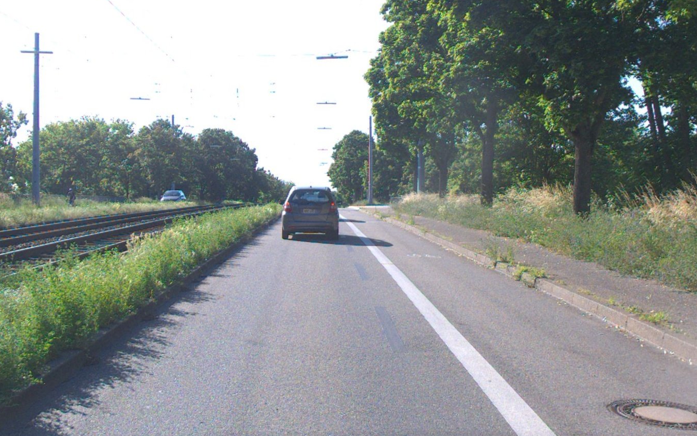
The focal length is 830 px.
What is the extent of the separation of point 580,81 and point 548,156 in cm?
2866

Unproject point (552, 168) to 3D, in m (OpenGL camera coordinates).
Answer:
(13.16, 3.07, -53.51)

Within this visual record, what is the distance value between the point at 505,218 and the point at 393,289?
12863 millimetres

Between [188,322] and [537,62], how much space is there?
14.2 meters

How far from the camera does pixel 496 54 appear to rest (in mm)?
21014

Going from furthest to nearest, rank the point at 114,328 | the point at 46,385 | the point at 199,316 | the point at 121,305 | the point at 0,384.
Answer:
the point at 199,316 > the point at 121,305 > the point at 114,328 > the point at 46,385 > the point at 0,384

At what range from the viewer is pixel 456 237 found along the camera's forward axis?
2321 centimetres

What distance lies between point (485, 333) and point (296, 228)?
14.8 metres

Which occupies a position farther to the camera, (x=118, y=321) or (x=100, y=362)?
(x=118, y=321)

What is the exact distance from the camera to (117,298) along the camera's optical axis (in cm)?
837

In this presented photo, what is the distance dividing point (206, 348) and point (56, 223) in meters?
22.2

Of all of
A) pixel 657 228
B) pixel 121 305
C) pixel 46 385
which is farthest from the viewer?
pixel 657 228

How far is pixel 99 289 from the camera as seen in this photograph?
7.88 meters

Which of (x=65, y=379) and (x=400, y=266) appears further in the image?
(x=400, y=266)

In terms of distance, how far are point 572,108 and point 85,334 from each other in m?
13.1

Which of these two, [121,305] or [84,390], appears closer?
[84,390]

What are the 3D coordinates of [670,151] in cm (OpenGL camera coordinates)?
(1016, 200, -2621)

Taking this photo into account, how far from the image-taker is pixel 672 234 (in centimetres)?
1395

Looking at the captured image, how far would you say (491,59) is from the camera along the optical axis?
2074 centimetres

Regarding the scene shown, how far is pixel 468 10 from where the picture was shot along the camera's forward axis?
19.9 meters

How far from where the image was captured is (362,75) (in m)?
45.1

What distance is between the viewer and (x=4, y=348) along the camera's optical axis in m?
5.59

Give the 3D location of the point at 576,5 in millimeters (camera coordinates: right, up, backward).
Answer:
(5905, 5229, -21348)
